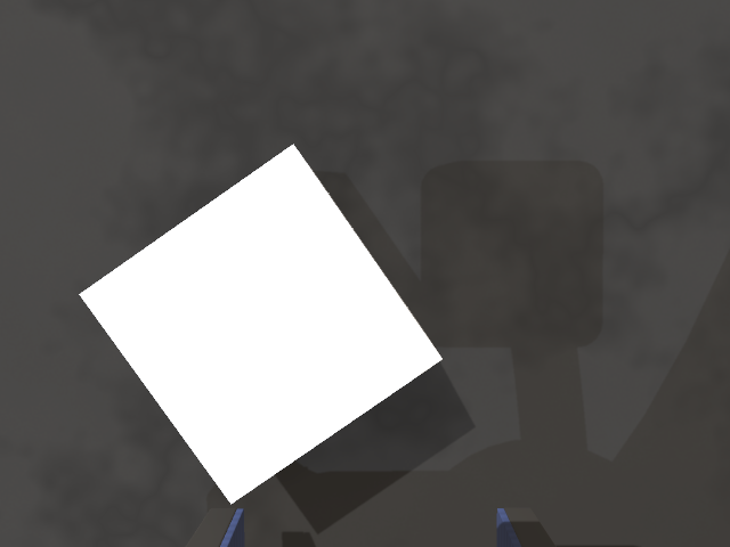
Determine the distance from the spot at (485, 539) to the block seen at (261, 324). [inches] 3.9 inches
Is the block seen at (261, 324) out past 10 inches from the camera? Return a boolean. false
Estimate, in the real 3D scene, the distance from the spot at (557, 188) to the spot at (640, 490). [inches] 3.4 inches
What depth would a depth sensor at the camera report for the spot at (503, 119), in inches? 6.9 inches
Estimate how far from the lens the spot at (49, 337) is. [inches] 7.0 inches
